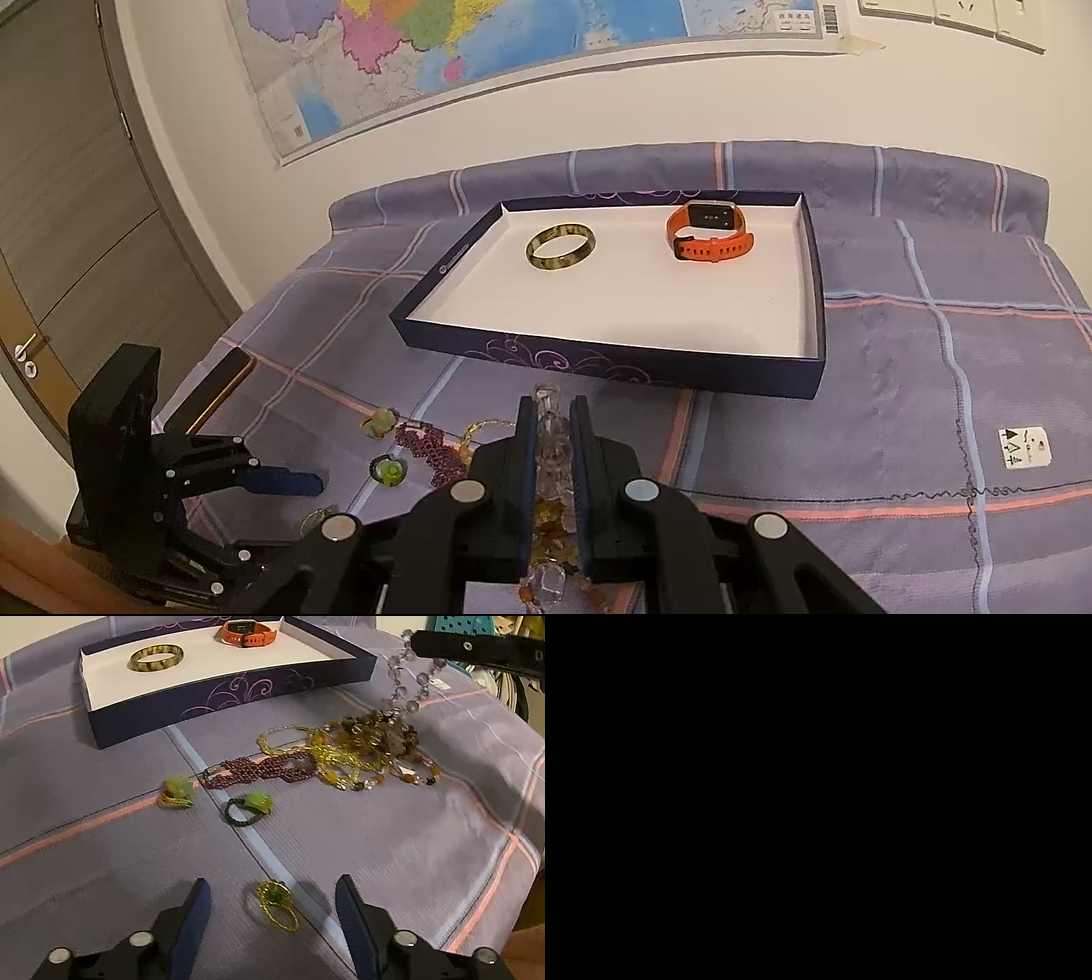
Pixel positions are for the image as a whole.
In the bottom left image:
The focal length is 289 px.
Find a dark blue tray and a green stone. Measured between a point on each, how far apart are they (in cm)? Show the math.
Dark blue tray: at (232, 700), depth: about 22.3 cm
Green stone: at (276, 905), depth: about 12.7 cm
Offset across the image: about 13.8 cm
Depth offset = 22.3 - 12.7 = 9.6 cm
Total distance = sqrt(offset across the image^2 + depth offset^2) = sqrt(13.8^2 + 9.6^2) = 16.8 cm
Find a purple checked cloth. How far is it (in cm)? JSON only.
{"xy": [34, 788], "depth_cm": 15.0}
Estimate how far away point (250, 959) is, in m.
0.109
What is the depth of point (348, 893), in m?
0.100
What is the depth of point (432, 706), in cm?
28.8
